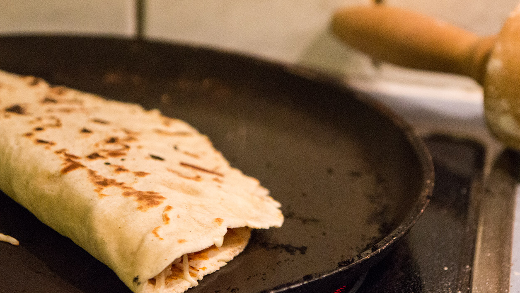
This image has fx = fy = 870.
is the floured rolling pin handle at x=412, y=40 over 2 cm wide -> Yes.
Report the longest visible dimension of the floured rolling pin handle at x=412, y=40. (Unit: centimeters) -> Approximately 10.0 cm.
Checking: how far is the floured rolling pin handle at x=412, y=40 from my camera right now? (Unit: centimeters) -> Approximately 53.8 cm.
